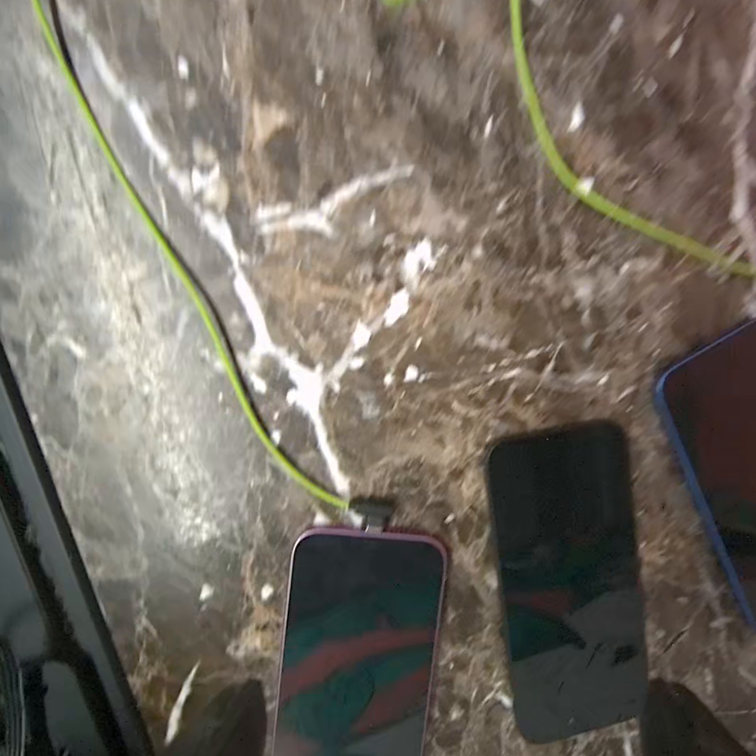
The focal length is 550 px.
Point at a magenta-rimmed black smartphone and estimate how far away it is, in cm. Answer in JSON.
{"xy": [364, 589], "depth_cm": 25.0}
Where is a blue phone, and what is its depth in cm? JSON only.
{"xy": [727, 397], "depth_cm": 26.7}
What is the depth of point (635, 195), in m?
0.25
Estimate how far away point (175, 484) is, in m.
0.24
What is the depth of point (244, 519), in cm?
24.6
